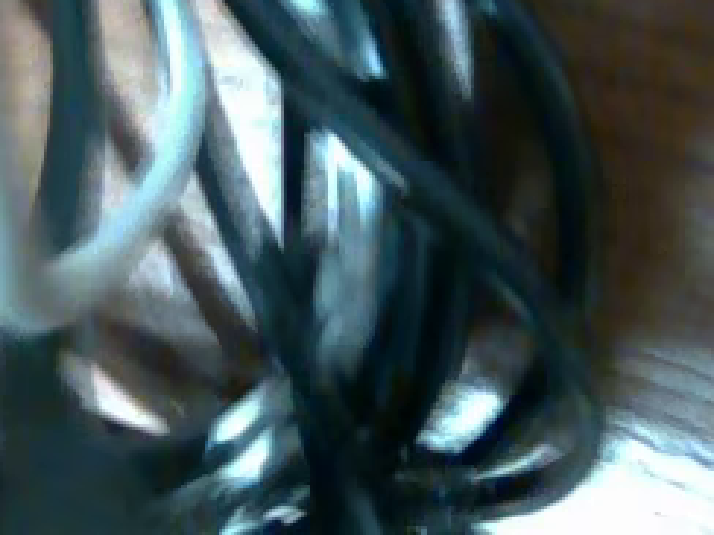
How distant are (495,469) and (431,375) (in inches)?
0.65

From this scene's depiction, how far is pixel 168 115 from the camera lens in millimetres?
101

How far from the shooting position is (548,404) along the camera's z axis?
104 millimetres

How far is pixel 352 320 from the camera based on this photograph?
0.098 metres

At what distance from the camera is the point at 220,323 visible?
0.381 feet

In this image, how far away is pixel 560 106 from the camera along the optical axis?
91 mm

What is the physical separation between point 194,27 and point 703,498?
0.073 metres

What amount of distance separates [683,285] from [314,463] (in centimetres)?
4.3

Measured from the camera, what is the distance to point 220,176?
0.103 meters

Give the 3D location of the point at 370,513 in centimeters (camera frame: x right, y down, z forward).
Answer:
(0.1, 2.6, 10.4)

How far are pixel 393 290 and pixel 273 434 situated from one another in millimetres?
24

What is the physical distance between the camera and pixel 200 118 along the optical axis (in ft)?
0.329

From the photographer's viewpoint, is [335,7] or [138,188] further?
[138,188]

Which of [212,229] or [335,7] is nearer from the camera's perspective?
[335,7]

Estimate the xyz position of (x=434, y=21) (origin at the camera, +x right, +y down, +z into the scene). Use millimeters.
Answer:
(7, -23, 87)

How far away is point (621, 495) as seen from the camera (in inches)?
4.26

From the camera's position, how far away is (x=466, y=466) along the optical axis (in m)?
0.108

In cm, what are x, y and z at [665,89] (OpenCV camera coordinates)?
(2.8, -1.6, 8.8)

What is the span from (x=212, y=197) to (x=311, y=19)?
0.027m

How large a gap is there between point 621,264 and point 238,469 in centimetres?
4.8

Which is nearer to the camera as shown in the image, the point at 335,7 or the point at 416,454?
the point at 335,7
